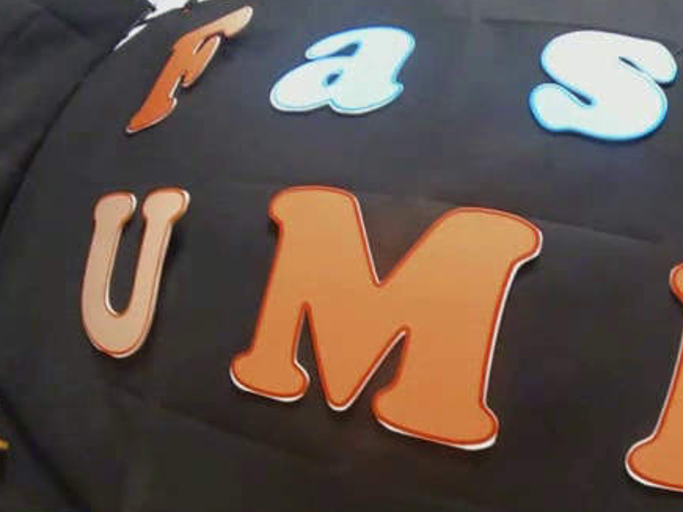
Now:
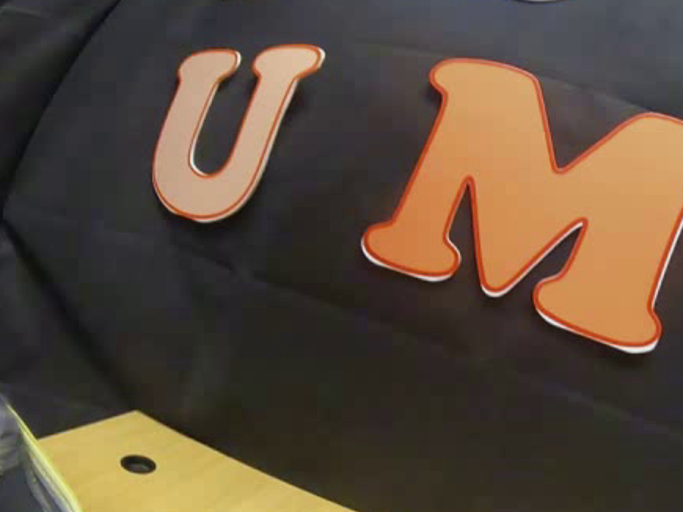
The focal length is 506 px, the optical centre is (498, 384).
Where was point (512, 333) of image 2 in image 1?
[364, 442]
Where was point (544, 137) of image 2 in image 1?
[364, 252]
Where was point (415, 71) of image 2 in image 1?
[260, 204]
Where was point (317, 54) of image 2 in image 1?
[184, 196]
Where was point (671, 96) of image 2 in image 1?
[482, 184]
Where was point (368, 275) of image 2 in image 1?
[239, 401]
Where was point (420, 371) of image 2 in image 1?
[293, 482]
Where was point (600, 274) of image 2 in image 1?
[429, 377]
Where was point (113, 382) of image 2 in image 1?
[69, 495]
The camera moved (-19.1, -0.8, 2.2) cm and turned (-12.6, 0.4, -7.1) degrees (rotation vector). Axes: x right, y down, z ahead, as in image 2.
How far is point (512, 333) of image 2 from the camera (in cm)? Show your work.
In image 1: (364, 442)
Lens distortion: too large to triangulate
Estimated depth ≈ 59.4 cm
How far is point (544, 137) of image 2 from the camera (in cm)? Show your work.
In image 1: (364, 252)
Lens distortion: too large to triangulate
Estimated depth ≈ 52.3 cm
